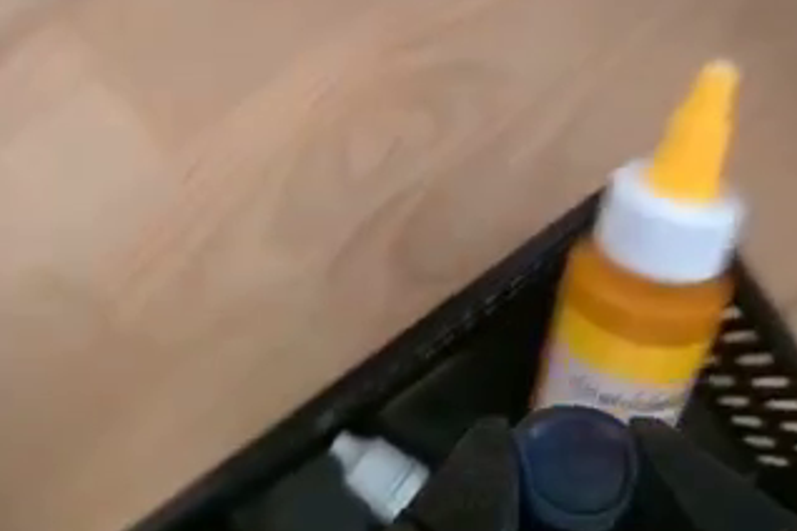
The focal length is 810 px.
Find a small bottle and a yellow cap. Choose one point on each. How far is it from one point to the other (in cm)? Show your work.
Small bottle: pixel (647, 284), depth ≈ 14.5 cm
Yellow cap: pixel (685, 164), depth ≈ 14.1 cm
Gap in the image plane ≈ 2.2 cm
Depth gap = 14.5 − 14.1 = 0.4 cm
Straight-line distance = √(gap in the image plane² + depth gap²) = √(2.2² + 0.4²) = 2.2 cm
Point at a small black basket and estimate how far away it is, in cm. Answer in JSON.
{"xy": [452, 374], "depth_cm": 22.2}
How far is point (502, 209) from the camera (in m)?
0.222
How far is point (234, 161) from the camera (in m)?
0.213
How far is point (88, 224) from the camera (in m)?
0.208
